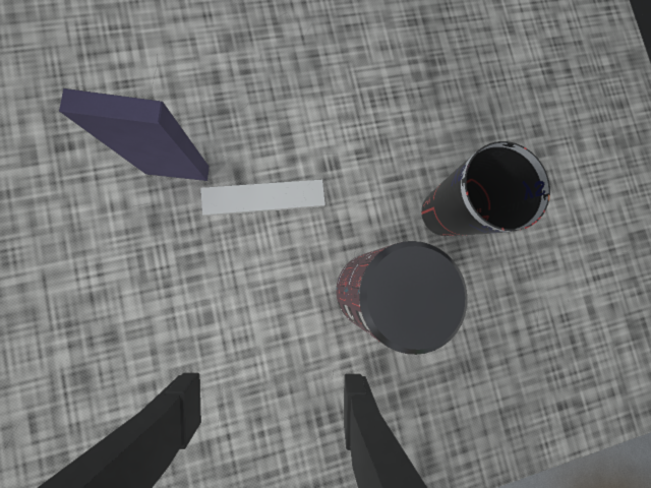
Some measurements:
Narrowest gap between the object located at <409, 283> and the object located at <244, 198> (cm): 6.0
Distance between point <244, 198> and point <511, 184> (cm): 24.0
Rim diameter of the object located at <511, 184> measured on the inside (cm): 6.6
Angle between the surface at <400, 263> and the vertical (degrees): 90
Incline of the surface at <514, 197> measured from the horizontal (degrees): 84
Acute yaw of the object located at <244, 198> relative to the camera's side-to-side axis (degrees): 6
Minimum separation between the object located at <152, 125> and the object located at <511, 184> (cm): 20.8
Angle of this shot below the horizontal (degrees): 81
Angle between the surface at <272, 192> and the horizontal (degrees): 0
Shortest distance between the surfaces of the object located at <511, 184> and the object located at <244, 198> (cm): 10.1
